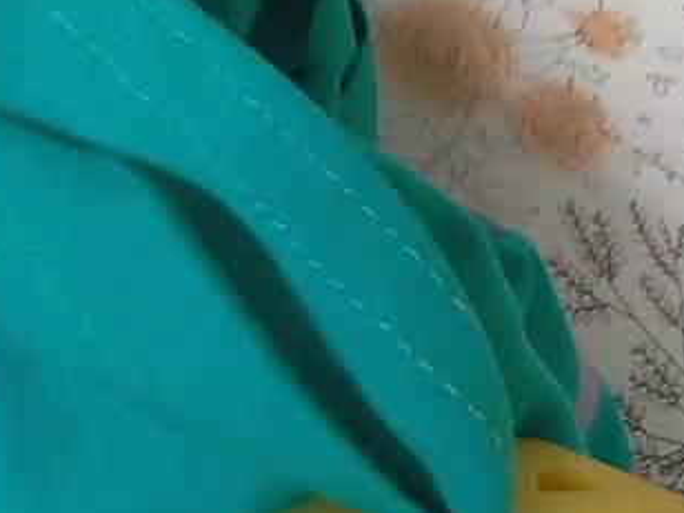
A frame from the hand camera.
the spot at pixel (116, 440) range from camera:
8 centimetres
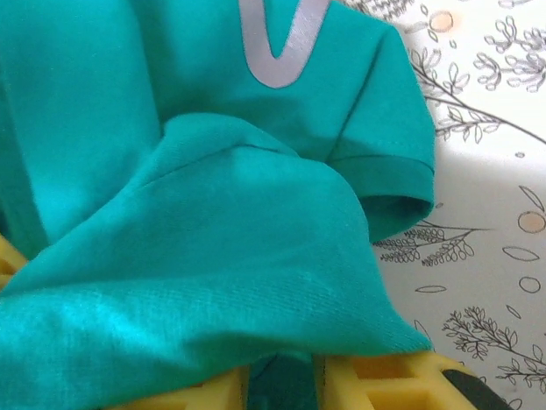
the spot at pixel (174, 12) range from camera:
13 centimetres
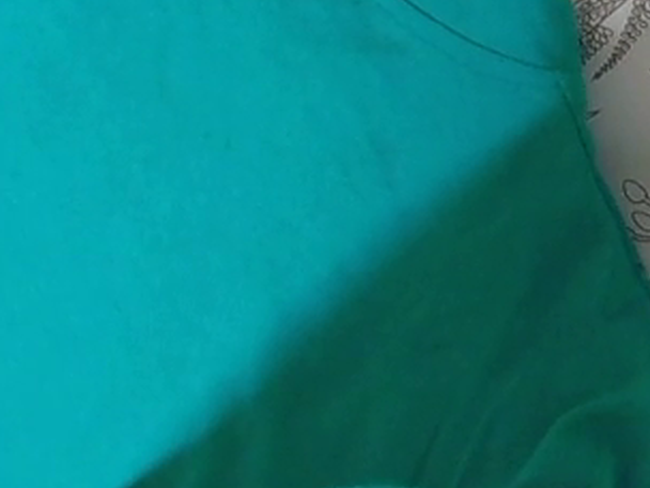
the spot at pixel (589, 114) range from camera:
19 centimetres
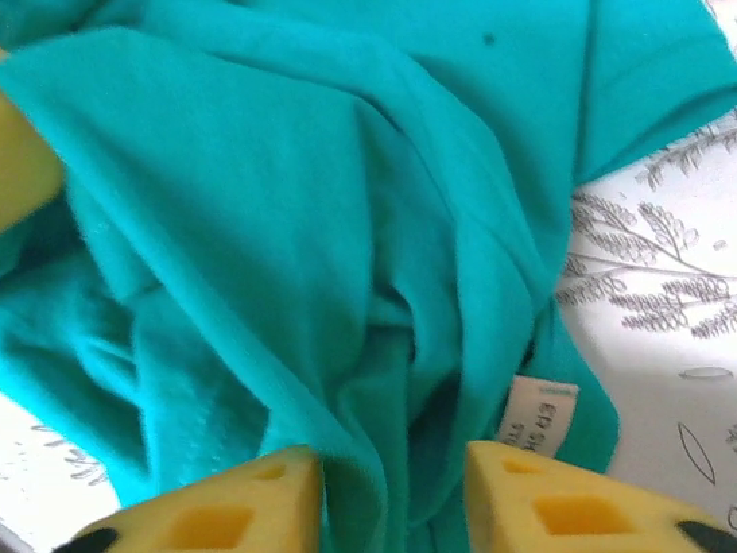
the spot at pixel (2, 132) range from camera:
7 centimetres
